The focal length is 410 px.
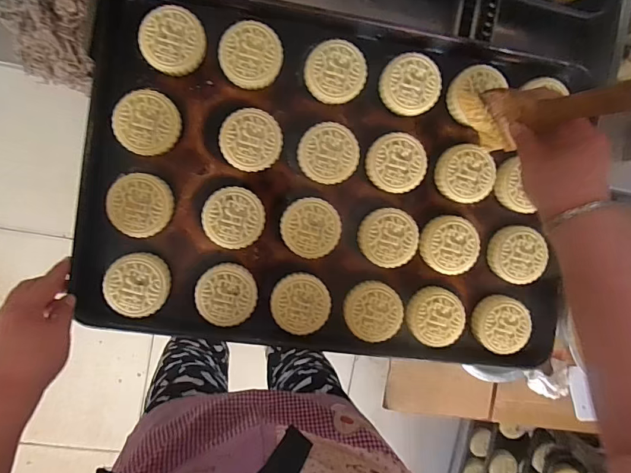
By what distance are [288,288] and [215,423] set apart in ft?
0.688

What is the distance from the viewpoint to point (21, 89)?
3.561 ft

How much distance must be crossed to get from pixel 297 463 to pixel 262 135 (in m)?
0.345

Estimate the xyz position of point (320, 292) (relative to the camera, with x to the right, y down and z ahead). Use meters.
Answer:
(0.006, 0.067, 0.504)

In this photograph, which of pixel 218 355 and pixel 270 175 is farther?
pixel 218 355

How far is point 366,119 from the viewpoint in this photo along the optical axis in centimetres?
50.8

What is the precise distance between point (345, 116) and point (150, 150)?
9.25 inches

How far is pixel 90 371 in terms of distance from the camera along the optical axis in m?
1.174

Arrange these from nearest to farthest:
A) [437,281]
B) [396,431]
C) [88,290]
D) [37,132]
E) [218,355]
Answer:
[88,290]
[437,281]
[218,355]
[37,132]
[396,431]

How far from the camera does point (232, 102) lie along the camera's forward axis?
0.484 m

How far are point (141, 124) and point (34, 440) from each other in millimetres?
1138

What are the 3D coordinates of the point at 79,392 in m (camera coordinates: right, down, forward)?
(-0.663, 0.436, 1.174)

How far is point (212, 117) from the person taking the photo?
484 millimetres

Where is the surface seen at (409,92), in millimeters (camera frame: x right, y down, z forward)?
(114, -174, 487)

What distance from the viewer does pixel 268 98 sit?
19.22 inches

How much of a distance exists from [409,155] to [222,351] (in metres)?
0.755

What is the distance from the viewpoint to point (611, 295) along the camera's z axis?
0.342m

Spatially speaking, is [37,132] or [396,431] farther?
[396,431]

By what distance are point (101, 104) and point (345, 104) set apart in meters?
0.281

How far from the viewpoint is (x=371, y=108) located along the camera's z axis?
50.7cm

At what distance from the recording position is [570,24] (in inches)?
22.53

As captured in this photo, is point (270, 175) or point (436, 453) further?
point (436, 453)

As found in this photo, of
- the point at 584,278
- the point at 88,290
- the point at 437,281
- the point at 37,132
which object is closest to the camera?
the point at 584,278
